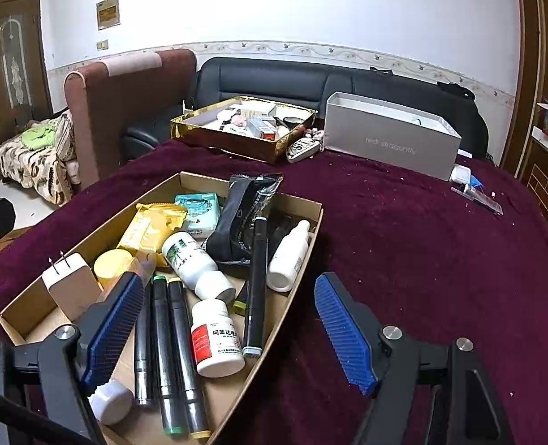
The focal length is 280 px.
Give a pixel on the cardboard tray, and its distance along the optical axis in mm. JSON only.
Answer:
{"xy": [300, 205], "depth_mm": 316}

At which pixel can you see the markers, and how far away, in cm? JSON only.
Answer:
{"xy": [170, 355], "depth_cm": 17.2}

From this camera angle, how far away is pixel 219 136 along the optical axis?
471mm

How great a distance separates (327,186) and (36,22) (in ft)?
11.23

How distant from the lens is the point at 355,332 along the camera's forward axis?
8.0cm

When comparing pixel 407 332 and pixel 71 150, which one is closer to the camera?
pixel 407 332

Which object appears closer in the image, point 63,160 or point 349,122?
point 349,122

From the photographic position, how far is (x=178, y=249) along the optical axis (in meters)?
0.23

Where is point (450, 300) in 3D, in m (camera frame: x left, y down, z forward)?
(-0.200, 0.087, 0.253)

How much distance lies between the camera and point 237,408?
0.16 meters

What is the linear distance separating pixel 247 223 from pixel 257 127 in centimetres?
26.7

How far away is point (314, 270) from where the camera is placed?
28.3 centimetres

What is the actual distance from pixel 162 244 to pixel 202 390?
0.472 feet

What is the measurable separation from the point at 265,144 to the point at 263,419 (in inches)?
15.54

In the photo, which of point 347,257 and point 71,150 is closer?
point 347,257

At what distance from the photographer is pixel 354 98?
614 millimetres

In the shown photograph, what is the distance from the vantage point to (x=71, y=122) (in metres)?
1.06

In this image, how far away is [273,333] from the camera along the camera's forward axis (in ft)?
0.59

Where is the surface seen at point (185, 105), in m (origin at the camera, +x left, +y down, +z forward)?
(0.522, -0.711, 1.505)
